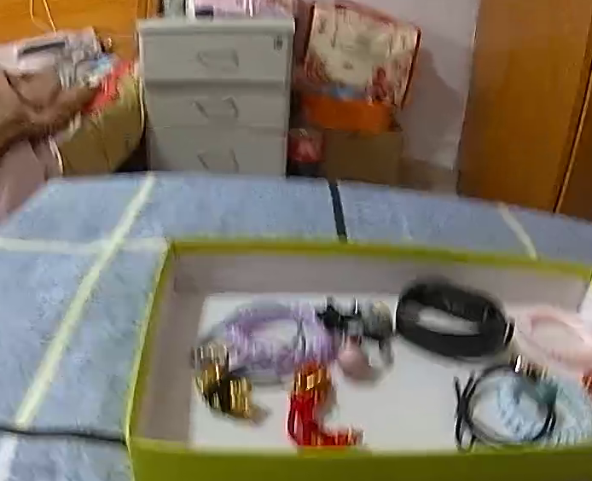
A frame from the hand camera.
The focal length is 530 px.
Need to know the nearer one: the surface at column 529, row 179 or the surface at column 375, row 250. -> the surface at column 375, row 250
Let me know whether the surface at column 10, row 441 is farther from the camera than 30 centimeters. (yes/no) -> no
quick q: the surface at column 554, row 291 farther from cam than the surface at column 93, row 200? (yes/no) -> no
Range to the surface at column 439, row 37? -> ~169.8 centimeters
Say the depth of the surface at column 425, row 317. -> ~29.5 centimeters
Between the surface at column 93, row 200 and the surface at column 439, row 37, how far is it? -> ~160.8 centimeters
